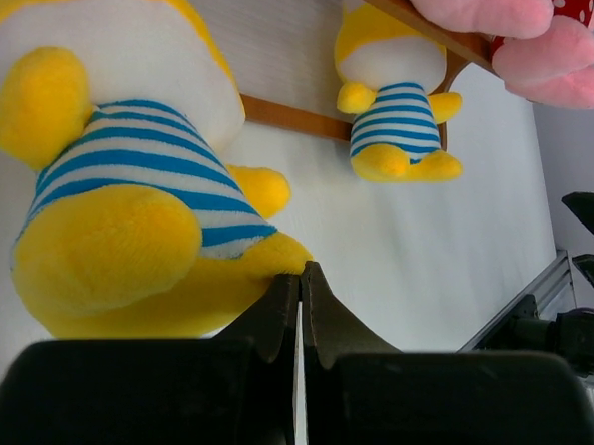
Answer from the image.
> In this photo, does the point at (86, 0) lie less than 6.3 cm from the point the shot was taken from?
no
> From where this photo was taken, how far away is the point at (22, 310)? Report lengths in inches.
around 9.6 in
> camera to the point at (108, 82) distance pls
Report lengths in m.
around 0.141 m
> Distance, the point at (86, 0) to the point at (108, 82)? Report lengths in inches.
around 1.2 in
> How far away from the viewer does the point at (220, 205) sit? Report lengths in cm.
around 12.9 cm
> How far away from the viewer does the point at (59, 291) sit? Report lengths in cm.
around 10.2 cm
